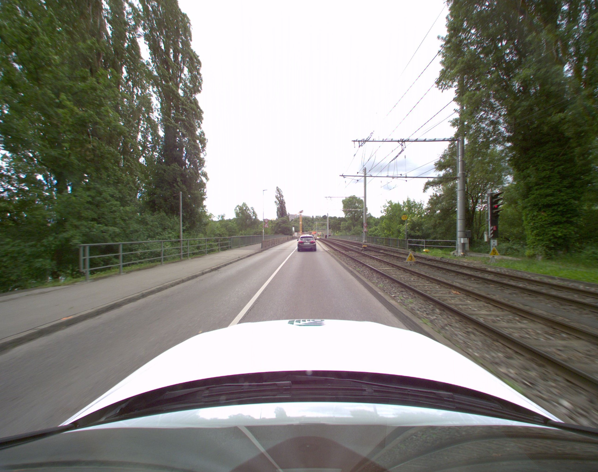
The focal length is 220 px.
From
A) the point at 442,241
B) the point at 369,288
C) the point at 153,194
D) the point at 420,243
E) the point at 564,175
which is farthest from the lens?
the point at 442,241

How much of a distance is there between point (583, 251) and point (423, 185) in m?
13.0

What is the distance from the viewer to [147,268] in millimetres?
10010

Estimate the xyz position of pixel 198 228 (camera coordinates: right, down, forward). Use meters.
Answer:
(-10.60, -0.59, 22.71)

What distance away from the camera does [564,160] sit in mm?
10997

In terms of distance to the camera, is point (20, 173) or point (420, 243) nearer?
point (20, 173)

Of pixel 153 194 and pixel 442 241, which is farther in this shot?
pixel 442 241

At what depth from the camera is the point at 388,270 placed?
409 inches

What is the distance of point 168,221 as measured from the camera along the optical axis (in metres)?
15.8

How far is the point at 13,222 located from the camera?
13.5 meters

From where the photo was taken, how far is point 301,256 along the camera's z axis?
51.0 ft

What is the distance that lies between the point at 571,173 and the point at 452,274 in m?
8.57

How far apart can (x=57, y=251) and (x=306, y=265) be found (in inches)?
460

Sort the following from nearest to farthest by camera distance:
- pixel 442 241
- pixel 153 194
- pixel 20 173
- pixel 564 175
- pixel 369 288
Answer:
pixel 369 288 < pixel 564 175 < pixel 20 173 < pixel 153 194 < pixel 442 241

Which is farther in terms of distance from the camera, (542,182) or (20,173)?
(20,173)

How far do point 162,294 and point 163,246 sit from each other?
833cm

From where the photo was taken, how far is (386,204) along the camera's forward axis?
28.9 m

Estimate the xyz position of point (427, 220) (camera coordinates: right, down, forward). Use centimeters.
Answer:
(1363, -152, 2458)

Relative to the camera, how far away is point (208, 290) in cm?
656

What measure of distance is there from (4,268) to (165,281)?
6761 millimetres

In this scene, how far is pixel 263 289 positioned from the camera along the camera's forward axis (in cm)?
650

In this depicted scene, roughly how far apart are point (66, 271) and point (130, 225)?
140 inches

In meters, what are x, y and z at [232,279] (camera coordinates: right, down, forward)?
(-2.57, 1.60, 8.13)
